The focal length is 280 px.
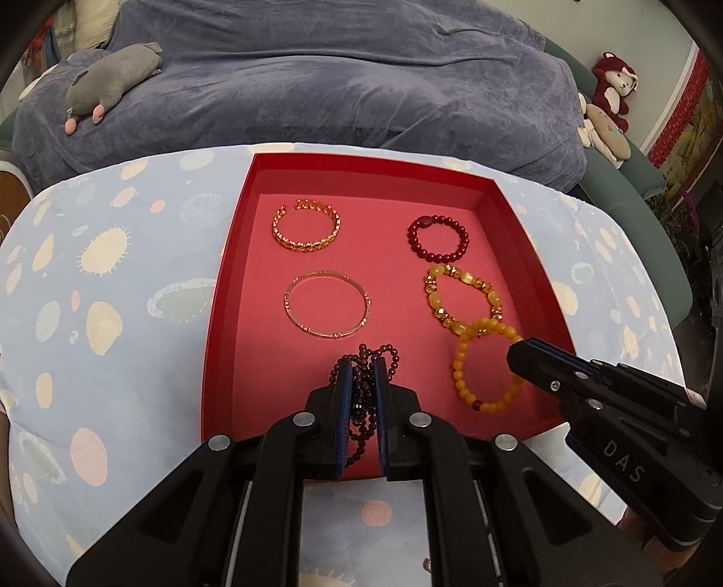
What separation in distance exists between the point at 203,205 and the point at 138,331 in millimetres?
137

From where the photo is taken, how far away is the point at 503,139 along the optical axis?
71.5 centimetres

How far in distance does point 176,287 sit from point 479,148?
873 millimetres

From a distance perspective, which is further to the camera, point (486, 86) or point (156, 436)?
point (486, 86)

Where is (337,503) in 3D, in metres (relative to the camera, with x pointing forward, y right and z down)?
(0.132, -0.015, 0.126)

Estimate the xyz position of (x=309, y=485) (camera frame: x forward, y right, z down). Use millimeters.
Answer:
(135, -31, 115)

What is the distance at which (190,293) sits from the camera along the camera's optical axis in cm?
18.4

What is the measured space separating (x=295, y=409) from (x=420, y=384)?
0.085m

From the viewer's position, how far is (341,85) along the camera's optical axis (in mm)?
584

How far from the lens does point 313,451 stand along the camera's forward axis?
0.227 ft

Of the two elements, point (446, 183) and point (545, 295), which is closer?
point (545, 295)

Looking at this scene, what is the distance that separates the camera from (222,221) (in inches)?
8.85

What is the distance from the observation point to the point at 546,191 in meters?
0.384

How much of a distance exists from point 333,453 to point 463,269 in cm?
21.2

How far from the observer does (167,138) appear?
520 mm

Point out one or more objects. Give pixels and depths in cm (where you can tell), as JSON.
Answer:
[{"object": "grey plush toy", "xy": [113, 77]}, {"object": "dark garnet bead strand", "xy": [362, 398]}, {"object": "dark red bead bracelet", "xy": [437, 238]}, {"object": "red tray", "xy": [228, 289], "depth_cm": 15.9}, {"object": "thin gold bangle", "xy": [326, 310]}, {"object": "yellow bead bracelet", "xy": [484, 366]}]

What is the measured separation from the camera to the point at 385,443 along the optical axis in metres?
0.071
